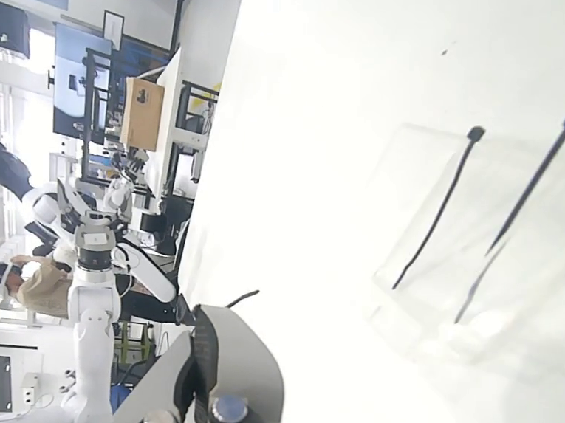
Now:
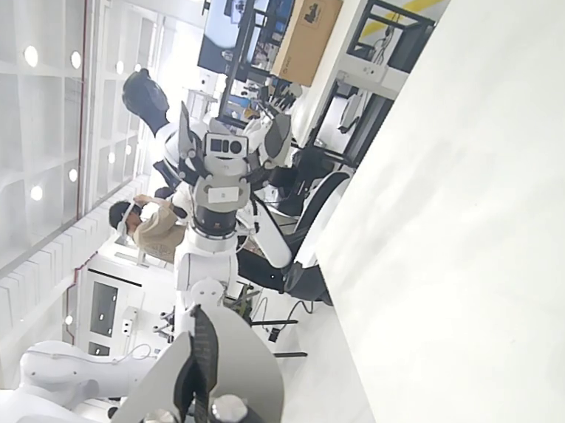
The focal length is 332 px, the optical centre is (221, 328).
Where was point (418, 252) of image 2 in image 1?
[238, 265]
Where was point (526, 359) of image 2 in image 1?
[285, 315]
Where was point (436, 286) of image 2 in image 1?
[249, 285]
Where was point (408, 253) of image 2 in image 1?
[234, 267]
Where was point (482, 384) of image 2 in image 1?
[273, 337]
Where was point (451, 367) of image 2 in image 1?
[262, 333]
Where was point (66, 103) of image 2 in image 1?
out of view
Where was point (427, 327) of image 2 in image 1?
[249, 313]
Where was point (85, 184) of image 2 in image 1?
out of view
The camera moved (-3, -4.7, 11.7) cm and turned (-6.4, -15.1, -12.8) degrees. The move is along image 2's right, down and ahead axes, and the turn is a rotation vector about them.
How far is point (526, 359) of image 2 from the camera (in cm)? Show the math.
In image 1: (285, 315)
Lens distortion: small
Corrected for the turn = (285, 315) rotated by (6.4, 15.1, 12.8) degrees = (389, 301)
Disparity in x = 389 - 526 = -137 px
Pixels from centre = 389 - 221 = 168 px
Depth = (focal length × move right - pixels from centre × move ahead) / disparity = (332 × (-3) - 168 × 11.7) / (-137) = (-996 - 1965.6) / (-137) = -2961.6 / (-137) = 21.6 cm
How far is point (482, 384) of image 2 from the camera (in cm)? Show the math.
In image 1: (273, 337)
Lens distortion: small
Corrected for the turn = (273, 337) rotated by (6.4, 15.1, 12.8) degrees = (369, 322)
Disparity in x = 369 - 482 = -113 px
Pixels from centre = 369 - 221 = 148 px
Depth = (focal length × move right - pixels from centre × move ahead) / disparity = (332 × (-3) - 148 × 11.7) / (-113) = (-996 - 1731.6) / (-113) = -2727.6 / (-113) = 24.1 cm
